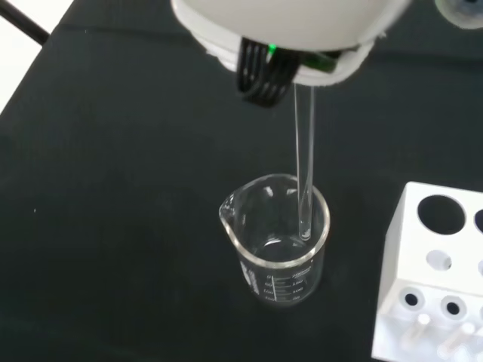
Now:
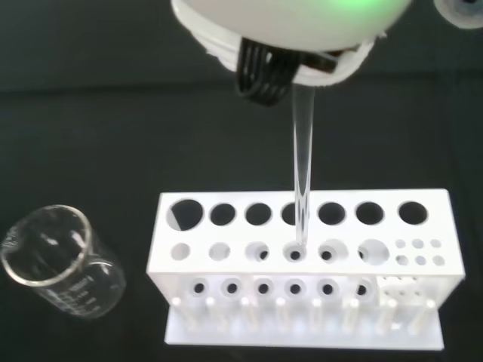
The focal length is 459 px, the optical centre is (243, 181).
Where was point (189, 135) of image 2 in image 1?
[394, 117]
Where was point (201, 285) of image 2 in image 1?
[414, 297]
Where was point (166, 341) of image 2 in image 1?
[373, 354]
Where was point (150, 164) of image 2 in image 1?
[347, 143]
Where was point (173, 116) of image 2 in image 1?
[375, 92]
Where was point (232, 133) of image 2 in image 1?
[448, 123]
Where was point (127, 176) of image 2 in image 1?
[320, 152]
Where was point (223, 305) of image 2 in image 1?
[441, 326]
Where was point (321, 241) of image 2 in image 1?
out of view
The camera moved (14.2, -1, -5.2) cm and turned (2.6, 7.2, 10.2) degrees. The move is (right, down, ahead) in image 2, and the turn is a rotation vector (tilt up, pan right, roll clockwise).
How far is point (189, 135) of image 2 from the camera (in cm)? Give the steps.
In image 1: (394, 117)
Lens distortion: small
Corrected for the turn = (394, 117) rotated by (-2.6, -7.2, -10.2) degrees = (321, 120)
Shift in x = 321 - 189 = 132 px
Pixels from centre = 321 - 243 = 78 px
Depth = (focal length * move right - pixels from centre * move ahead) / shift = (459 * 14.2 - 78 * (-5.2)) / 132 = (6517.8 - (-405.6)) / 132 = 6923.4 / 132 = 52.4 cm
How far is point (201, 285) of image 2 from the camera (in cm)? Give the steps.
In image 1: (414, 297)
Lens distortion: small
Corrected for the turn = (414, 297) rotated by (-2.6, -7.2, -10.2) degrees = (371, 288)
Shift in x = 371 - 201 = 170 px
Pixels from centre = 371 - 243 = 128 px
Depth = (focal length * move right - pixels from centre * move ahead) / shift = (459 * 14.2 - 128 * (-5.2)) / 170 = (6517.8 - (-665.6)) / 170 = 7183.4 / 170 = 42.3 cm
